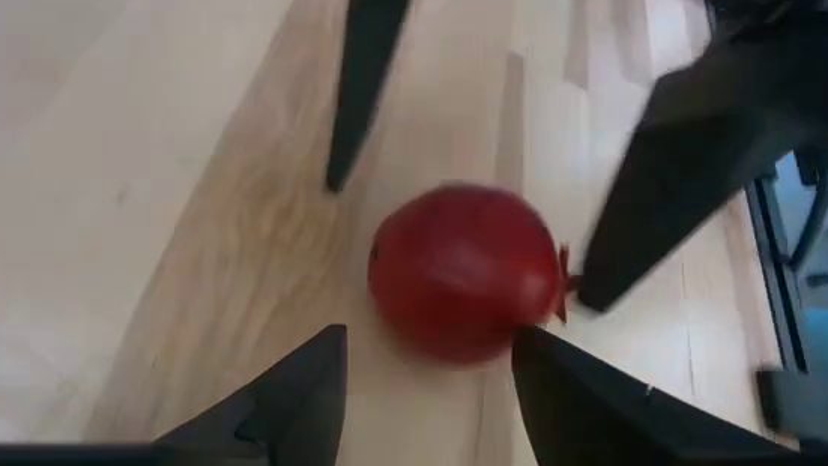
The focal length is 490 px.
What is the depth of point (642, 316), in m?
0.182
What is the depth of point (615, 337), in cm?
17.2
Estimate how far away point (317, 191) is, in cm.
14.9
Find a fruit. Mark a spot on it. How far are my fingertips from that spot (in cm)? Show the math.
Where the fingertips would meet: pixel (439, 347), depth ≈ 11.0 cm
Fruit: pixel (465, 272), depth ≈ 10.9 cm
Ahead = object depth - fingertip depth = 10.9 - 11.0 = -0.1 cm
Right of the fingertips ≈ 0.6 cm
Down from the fingertips ≈ -1.7 cm
Straight-line distance = sqrt(ahead^2 + right^2 + down^2) = sqrt((-0.1)^2 + 0.6^2 + (-1.7)^2) = 1.8 cm
